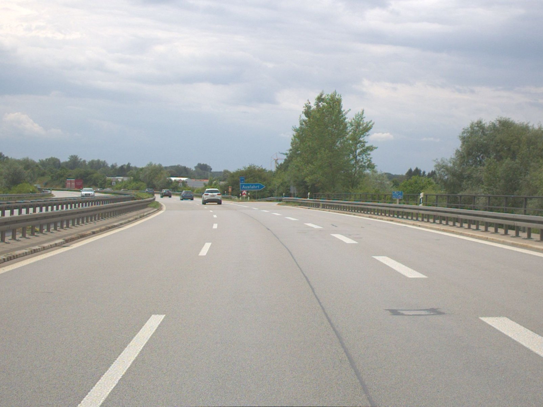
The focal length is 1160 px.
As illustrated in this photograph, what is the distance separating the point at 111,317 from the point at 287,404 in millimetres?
5930

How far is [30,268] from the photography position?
2191 cm

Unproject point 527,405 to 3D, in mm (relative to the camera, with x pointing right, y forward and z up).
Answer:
(1796, 8141, -1404)

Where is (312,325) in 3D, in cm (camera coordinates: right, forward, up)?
(45, 1284, -133)

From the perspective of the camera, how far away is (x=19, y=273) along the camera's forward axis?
2068 cm

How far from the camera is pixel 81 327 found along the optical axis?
1277 centimetres

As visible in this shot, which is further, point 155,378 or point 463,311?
point 463,311

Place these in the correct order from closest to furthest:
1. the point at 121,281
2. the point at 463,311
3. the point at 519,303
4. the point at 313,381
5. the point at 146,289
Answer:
1. the point at 313,381
2. the point at 463,311
3. the point at 519,303
4. the point at 146,289
5. the point at 121,281

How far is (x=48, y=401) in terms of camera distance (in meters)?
8.30

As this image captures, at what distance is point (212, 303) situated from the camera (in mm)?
15306

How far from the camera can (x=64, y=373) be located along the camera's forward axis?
951cm

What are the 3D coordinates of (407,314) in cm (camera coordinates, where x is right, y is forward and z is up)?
(161, 1382, -132)

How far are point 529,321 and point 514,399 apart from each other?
4.62 metres

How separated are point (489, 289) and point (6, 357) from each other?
28.5ft

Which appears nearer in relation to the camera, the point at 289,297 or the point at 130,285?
the point at 289,297

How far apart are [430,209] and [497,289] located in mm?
30133

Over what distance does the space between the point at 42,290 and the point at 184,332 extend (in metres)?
5.75

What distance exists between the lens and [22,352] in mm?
10879

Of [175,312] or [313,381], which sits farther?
[175,312]

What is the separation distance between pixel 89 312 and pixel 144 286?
3.76 meters

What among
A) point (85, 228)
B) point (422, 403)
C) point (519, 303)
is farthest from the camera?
point (85, 228)

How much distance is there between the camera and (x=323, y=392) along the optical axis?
8.65m

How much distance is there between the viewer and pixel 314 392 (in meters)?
8.68
